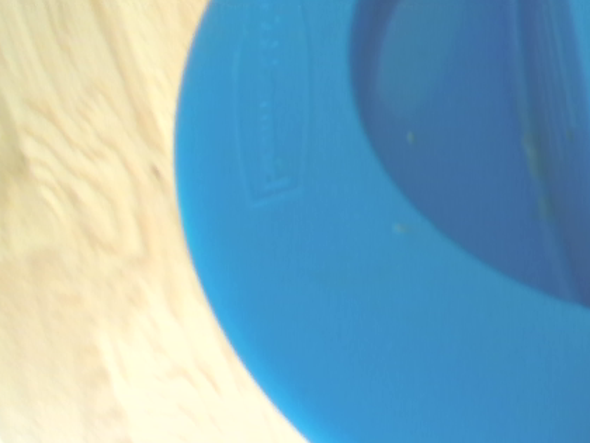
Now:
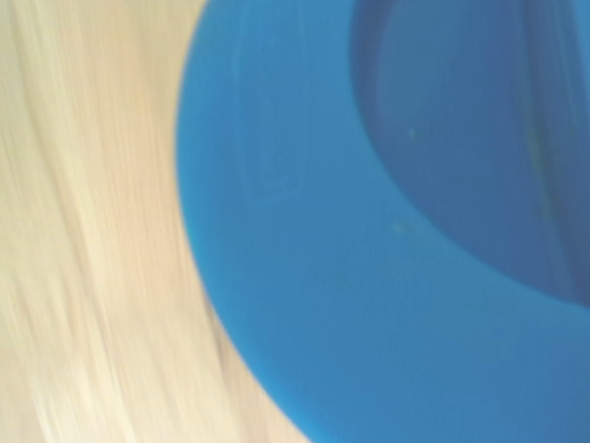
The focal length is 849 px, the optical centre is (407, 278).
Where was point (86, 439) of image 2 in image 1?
[143, 323]
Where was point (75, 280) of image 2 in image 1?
[112, 94]
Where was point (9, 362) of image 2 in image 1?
[31, 213]
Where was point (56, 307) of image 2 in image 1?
[90, 134]
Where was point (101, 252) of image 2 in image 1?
[147, 51]
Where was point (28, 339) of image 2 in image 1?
[55, 181]
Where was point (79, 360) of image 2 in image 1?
[126, 213]
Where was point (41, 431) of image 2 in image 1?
[82, 310]
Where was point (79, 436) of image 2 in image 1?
[133, 319]
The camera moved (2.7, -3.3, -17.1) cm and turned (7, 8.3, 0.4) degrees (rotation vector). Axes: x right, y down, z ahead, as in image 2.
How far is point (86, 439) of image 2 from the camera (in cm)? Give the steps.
In image 1: (143, 323)
Lens distortion: small
With the camera's turn undone = (143, 323) rotated by (-7, -8.3, -0.4) degrees = (-4, 437)
Shift in x = -4 − 86 = -90 px
Pixels from centre = -4 − 407 = -411 px
Depth = (focal length × move right − pixels from centre × move ahead) ÷ shift = (849 × 2.7 − (-411) × (-17.1)) ÷ (-90) = (2292.3 − 7028.1) ÷ (-90) = -4735.8 ÷ (-90) = 52.6 cm
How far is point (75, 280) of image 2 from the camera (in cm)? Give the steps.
In image 1: (112, 94)
Lens distortion: small
With the camera's turn undone = (112, 94) rotated by (-7, -8.3, -0.4) degrees = (-28, 195)
Shift in x = -28 − 75 = -103 px
Pixels from centre = -28 − 407 = -435 px
Depth = (focal length × move right − pixels from centre × move ahead) ÷ shift = (849 × 2.7 − (-435) × (-17.1)) ÷ (-103) = (2292.3 − 7438.5) ÷ (-103) = -5146.2 ÷ (-103) = 50.0 cm
